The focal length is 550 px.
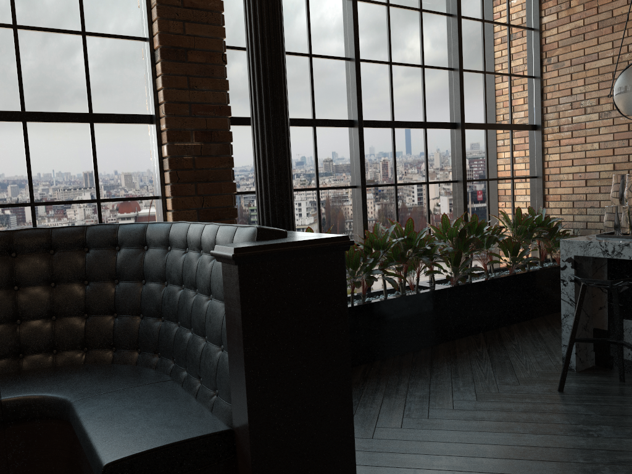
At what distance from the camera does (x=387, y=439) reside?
2.87 metres

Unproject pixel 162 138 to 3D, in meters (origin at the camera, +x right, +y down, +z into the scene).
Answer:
(-1.05, -0.67, 3.72)

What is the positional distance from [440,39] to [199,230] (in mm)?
3688

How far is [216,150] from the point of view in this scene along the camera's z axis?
12.5 feet

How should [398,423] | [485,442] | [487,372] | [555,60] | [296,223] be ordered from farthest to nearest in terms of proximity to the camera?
[555,60] → [296,223] → [487,372] → [398,423] → [485,442]

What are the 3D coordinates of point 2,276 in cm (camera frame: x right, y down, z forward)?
(-161, 20, 280)

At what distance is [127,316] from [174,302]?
0.38 meters

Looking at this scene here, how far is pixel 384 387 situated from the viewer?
3.61m

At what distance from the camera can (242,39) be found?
4105 mm

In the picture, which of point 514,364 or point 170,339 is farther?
point 514,364

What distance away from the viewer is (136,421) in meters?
2.02

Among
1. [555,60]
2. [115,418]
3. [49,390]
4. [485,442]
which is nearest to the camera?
[115,418]

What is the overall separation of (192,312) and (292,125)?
7.64 feet

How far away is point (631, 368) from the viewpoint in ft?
11.8

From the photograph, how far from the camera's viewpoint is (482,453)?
8.75 feet

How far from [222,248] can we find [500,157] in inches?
178

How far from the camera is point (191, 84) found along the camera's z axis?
370 cm

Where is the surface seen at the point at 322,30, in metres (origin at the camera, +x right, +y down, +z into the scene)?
(0.05, -1.69, 4.47)

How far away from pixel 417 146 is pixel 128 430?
151 inches

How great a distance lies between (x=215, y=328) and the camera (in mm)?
2161

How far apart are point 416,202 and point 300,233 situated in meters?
3.08

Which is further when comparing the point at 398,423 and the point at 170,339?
the point at 398,423

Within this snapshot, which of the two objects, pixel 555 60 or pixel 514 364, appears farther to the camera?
pixel 555 60
